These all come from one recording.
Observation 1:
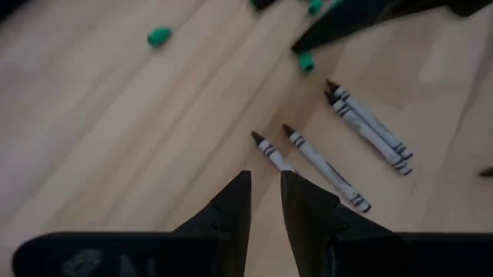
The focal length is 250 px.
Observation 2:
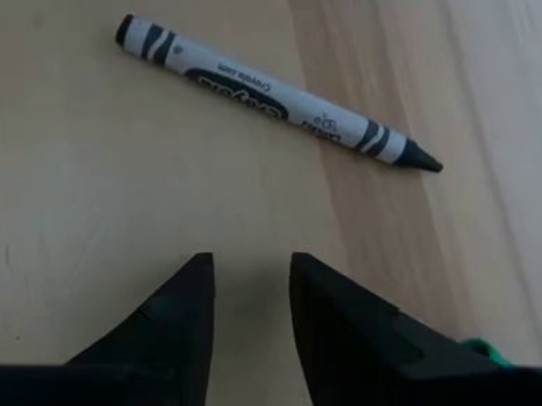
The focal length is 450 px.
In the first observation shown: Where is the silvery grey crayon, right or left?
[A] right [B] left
[A]
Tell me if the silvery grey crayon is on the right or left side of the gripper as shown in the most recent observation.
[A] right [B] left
[B]
